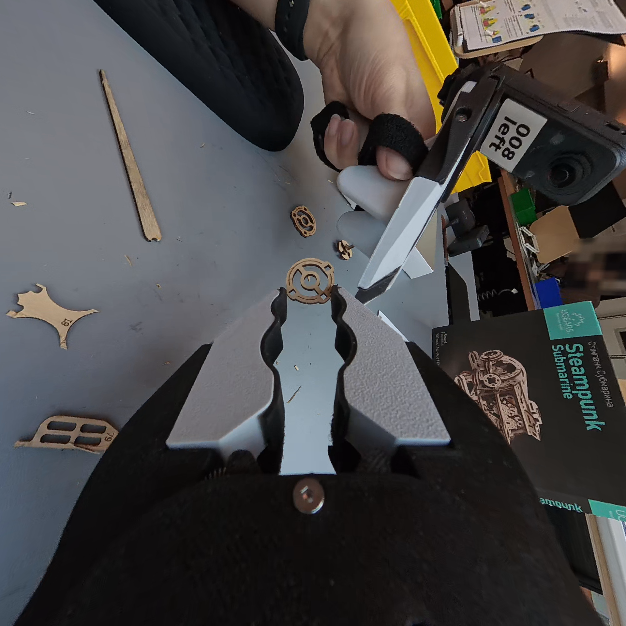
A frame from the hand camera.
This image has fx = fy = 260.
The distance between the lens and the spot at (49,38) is 14.1 cm.
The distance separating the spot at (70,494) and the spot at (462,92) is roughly 26.8 cm.
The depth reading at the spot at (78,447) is 11.3 cm.
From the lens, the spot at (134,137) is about 16.1 cm away.
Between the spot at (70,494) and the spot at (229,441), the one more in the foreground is the spot at (229,441).
